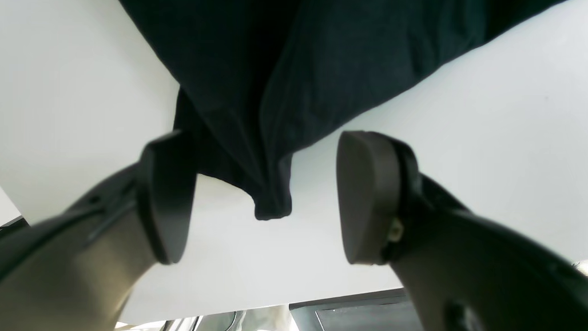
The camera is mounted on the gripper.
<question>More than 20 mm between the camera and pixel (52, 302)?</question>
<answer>Yes</answer>
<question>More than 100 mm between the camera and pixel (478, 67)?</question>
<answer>Yes</answer>
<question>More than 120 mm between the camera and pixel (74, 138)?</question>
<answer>Yes</answer>
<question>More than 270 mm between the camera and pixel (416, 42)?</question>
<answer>No</answer>
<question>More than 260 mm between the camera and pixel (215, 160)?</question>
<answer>No</answer>
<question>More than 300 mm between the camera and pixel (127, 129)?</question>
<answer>No</answer>
